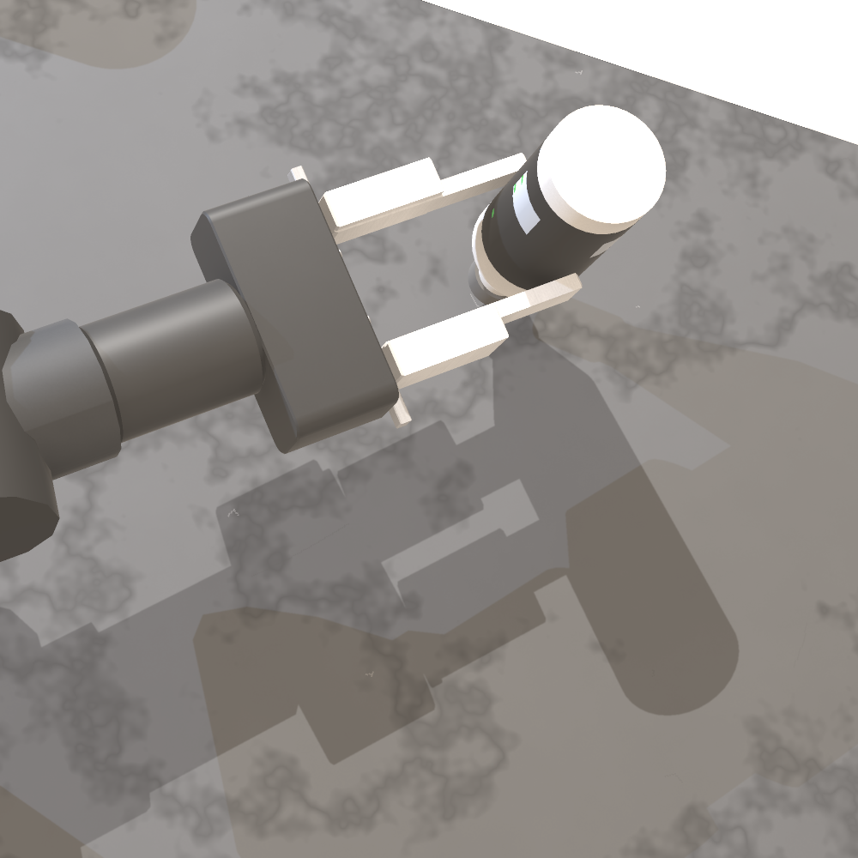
Prompt: Please report the distance between the lens and the spot at (408, 197). [millimetres]
Response: Its depth is about 1055 millimeters.

Prompt: how far away is the bottle seen at (566, 202) from the spot at (312, 547)
[millimetres]
Response: It's about 233 millimeters.

Prompt: Report the depth value at the bottle seen at (566, 202). [millimetres]
Response: About 998 millimeters from the camera.

Prompt: Quick one: the spot at (75, 123) or the spot at (394, 412), which is farther out from the camera?
Response: The spot at (75, 123), it's more distant.

Prompt: Is the spot at (680, 81) at a shallower depth than the spot at (746, 469)? (Y/N)
Response: N.

Prompt: Distance between the spot at (126, 561) and the spot at (680, 81) please
[millimetres]
Response: My estimate is 1307 millimeters.

Prompt: How long would a straight line from the spot at (746, 469) to the spot at (408, 197) be (millimetres)?
Response: About 241 millimeters apart.

